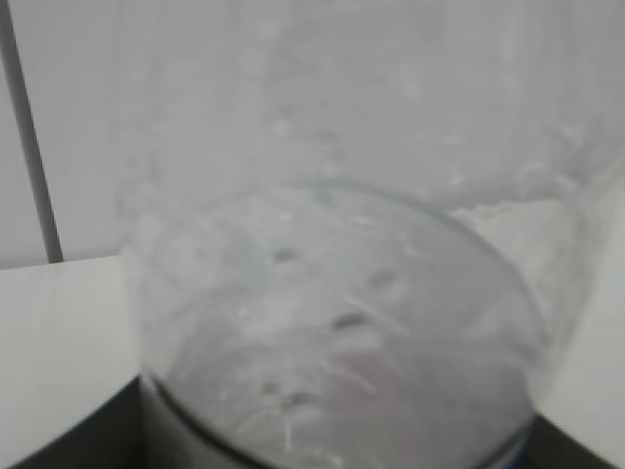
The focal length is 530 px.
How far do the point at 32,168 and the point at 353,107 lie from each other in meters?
0.191

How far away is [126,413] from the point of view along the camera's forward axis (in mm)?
85

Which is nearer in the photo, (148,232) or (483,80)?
(148,232)

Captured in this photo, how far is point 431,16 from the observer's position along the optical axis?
0.323 metres

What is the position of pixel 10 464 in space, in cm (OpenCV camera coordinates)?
(-11.5, 8.7, 20.4)

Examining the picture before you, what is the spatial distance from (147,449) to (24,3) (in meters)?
0.249

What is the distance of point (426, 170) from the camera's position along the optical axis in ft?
1.218

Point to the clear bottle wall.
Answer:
(333, 306)

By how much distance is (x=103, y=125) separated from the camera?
0.293 metres

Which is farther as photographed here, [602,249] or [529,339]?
[602,249]

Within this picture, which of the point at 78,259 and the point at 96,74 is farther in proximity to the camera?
the point at 78,259

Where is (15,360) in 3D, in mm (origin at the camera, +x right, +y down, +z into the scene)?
(-138, 59, 251)

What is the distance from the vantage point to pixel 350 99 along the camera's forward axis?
33.4 cm

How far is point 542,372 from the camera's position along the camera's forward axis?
26.1cm

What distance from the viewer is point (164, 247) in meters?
0.305

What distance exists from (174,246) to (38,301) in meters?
0.076

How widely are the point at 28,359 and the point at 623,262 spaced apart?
360 millimetres

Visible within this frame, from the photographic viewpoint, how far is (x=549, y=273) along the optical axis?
335mm
